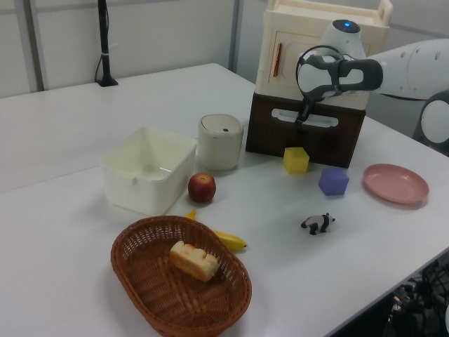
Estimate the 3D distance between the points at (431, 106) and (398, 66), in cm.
15.1
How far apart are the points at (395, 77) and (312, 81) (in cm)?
21.0
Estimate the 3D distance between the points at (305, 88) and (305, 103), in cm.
20.6
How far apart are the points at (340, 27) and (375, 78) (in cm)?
24.2
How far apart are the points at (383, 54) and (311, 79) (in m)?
0.184
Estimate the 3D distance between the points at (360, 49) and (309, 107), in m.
0.243
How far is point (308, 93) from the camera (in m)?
1.010
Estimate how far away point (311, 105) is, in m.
1.206
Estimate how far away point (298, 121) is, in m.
1.294
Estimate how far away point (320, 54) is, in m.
1.078
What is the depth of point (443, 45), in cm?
73.7
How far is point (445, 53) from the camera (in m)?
0.722
